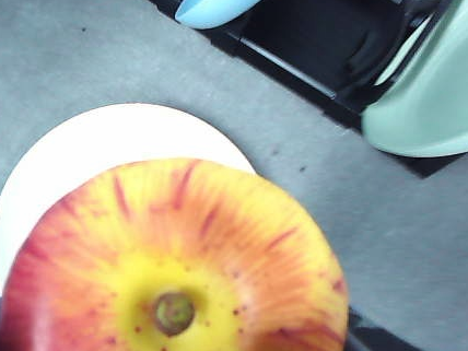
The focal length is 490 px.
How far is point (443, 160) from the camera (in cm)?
35.3
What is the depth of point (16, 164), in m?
0.392
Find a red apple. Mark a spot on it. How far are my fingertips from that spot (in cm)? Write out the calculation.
Where the fingertips would meet: pixel (167, 289), depth: about 13.4 cm
Red apple: pixel (173, 311), depth: about 8.7 cm
Forward = object depth - fingertip depth = 8.7 - 13.4 = -4.7 cm
Right of the fingertips: about 0.1 cm
Down from the fingertips: about -0.5 cm
Straight-line distance = sqrt(forward^2 + right^2 + down^2) = sqrt((-4.7)^2 + 0.1^2 + (-0.5)^2) = 4.7 cm
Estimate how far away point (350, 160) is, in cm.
38.9
